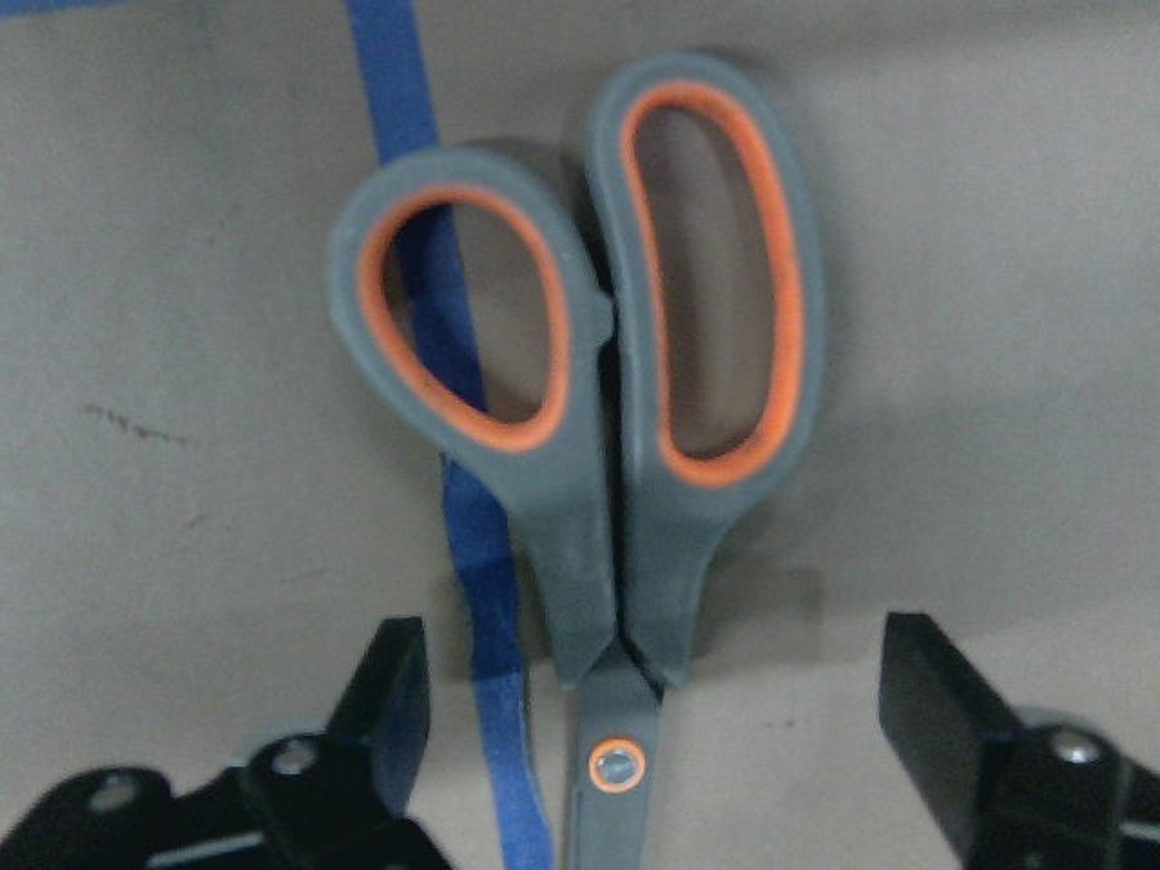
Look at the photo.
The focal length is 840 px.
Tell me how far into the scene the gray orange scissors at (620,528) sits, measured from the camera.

0.146 meters.

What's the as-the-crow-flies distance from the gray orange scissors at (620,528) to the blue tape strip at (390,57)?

0.086 meters.

